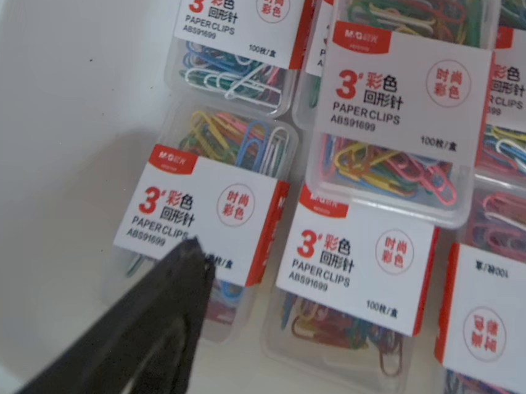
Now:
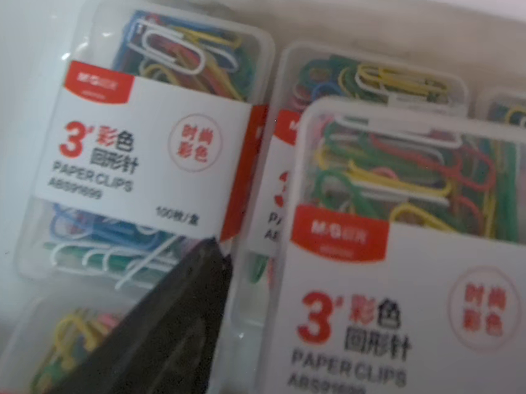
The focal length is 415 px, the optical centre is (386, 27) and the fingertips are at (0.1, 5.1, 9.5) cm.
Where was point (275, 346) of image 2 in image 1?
[324, 104]
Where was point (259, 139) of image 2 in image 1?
[313, 7]
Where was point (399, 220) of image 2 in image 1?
[398, 31]
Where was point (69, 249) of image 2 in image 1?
[195, 74]
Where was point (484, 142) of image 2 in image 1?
out of view
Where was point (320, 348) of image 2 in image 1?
[349, 101]
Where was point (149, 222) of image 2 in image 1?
[245, 54]
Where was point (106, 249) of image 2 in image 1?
[218, 74]
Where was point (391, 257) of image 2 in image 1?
[392, 51]
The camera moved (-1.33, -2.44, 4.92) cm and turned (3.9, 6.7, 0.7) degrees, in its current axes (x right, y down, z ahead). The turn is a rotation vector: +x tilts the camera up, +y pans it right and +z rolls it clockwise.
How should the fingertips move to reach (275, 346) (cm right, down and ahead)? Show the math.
In image 1: (324, 104)
Lens distortion: small
Without the rotation = (324, 104) rotated by (-3.9, -6.7, -0.7) degrees = (273, 137)
Parallax in y = 137 - 346 = -209 px
Pixels from centre = 137 - 27 = 110 px
Depth = (focal length * move down - pixels from centre * move ahead) / parallax = (415 * (-2.44) - 110 * 4.92) / (-209) = (-1012.6 - 541.2) / (-209) = -1553.8 / (-209) = 7.4 cm
Right of the camera: about -2.0 cm
Down from the camera: about 5.3 cm
From the fingertips = (right, down, depth) - fingertips = (-2.0, 5.3, 7.4) - (0.1, 5.1, 9.5) = (-2.1, 0.2, -2.1) cm
Between the fingers? maybe
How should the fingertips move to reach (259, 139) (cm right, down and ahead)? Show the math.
In image 1: (313, 7)
Lens distortion: small, but non-square pixels can throw off triangulation
Depth by eye: about 11.2 cm
Right of the camera: about -3.4 cm
Down from the camera: about 2.8 cm
From the fingertips = (right, down, depth) - fingertips = (-3.4, 2.8, 11.2) - (0.1, 5.1, 9.5) = (-3.5, -2.3, 1.7) cm
Between the fingers? no
